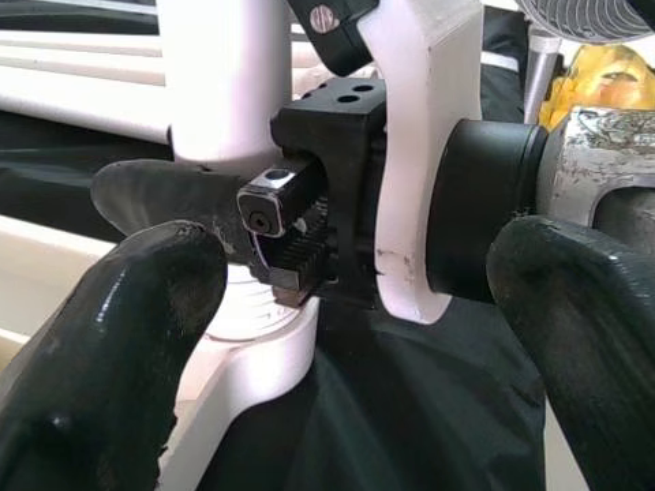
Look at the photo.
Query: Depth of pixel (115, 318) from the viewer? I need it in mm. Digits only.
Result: 67
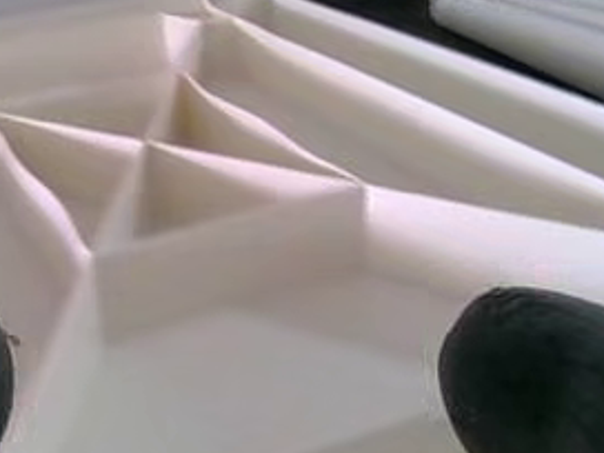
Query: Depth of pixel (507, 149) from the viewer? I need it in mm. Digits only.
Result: 315
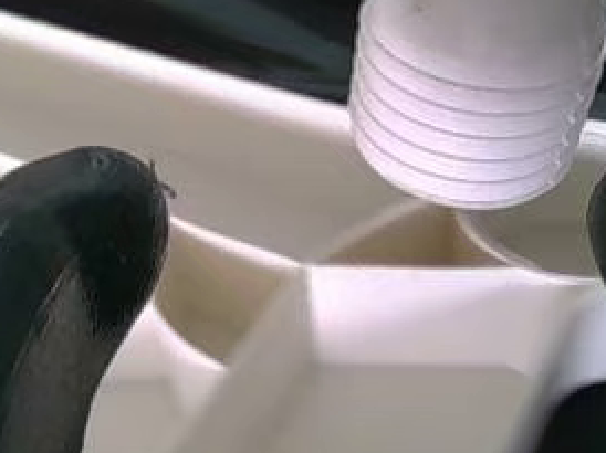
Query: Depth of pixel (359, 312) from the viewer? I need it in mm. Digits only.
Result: 215
